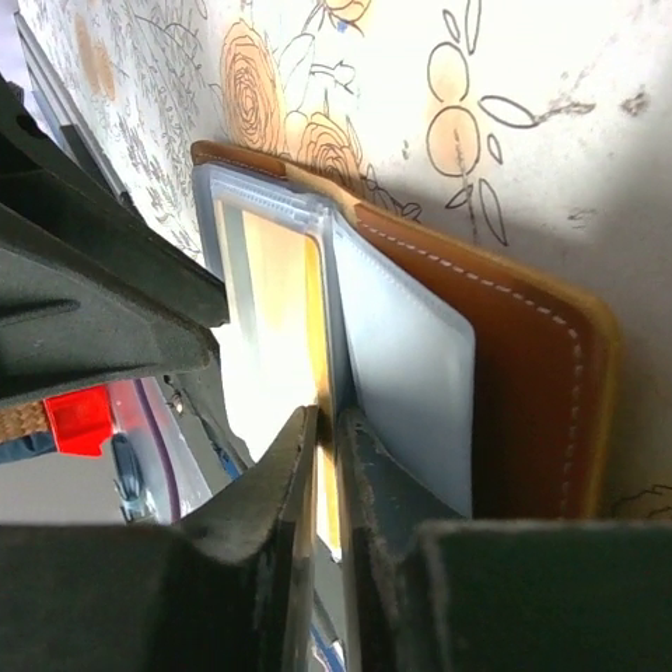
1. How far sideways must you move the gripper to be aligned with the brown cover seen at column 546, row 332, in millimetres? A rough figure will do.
29 to the right
